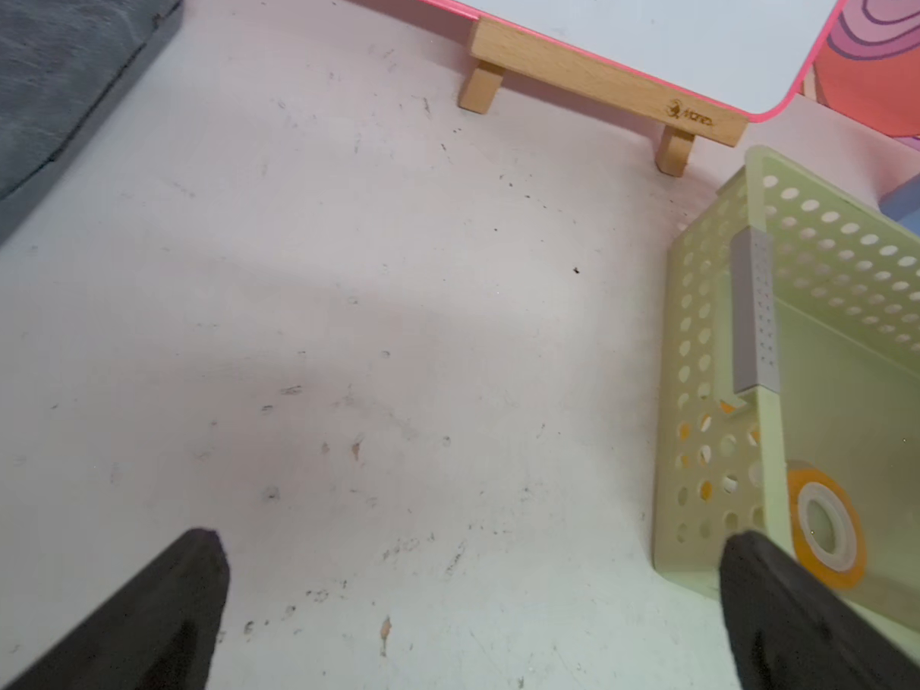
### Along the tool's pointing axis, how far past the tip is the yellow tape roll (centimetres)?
about 11.6 cm

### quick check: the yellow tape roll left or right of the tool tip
right

